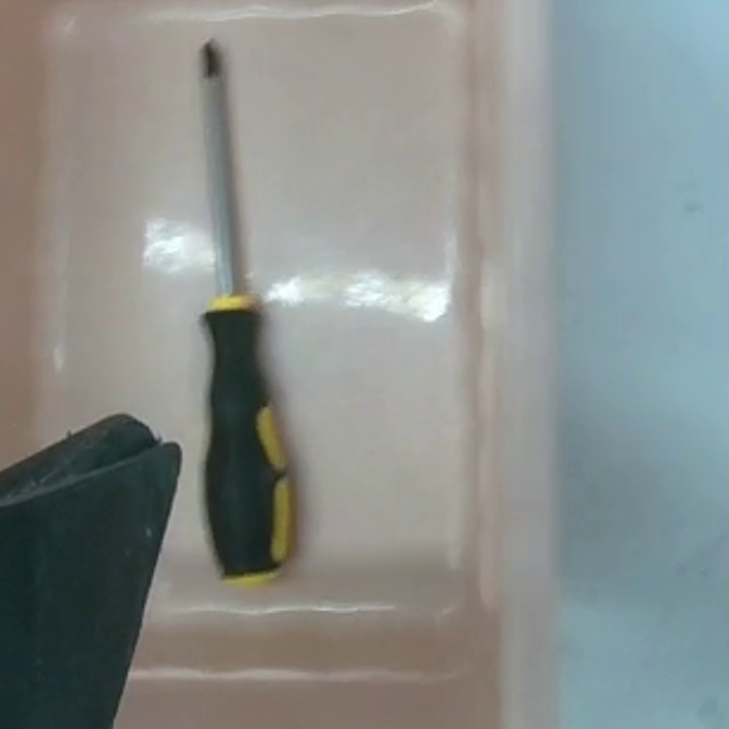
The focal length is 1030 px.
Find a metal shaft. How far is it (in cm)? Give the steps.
Position in the image: (214, 57)
Edges: (210, 44), (231, 294)
Apparent size = √((231 − 210)² + (294 − 44)²) = 251 px
Real size ≈ 9.6 cm
Depth = focal length × real size / apparent size = 1030 × 9.6 / 251 = 39.4 cm
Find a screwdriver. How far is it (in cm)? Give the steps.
Position in the image: (249, 500)
Edges: (223, 57), (254, 584)
Apparent size = √((254 − 223)² + (584 − 57)²) = 528 px
Real size ≈ 19.8 cm
Depth = focal length × real size / apparent size = 1030 × 19.8 / 528 = 38.6 cm
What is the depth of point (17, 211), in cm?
37.8
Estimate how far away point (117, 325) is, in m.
0.389
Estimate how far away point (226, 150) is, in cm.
39.2
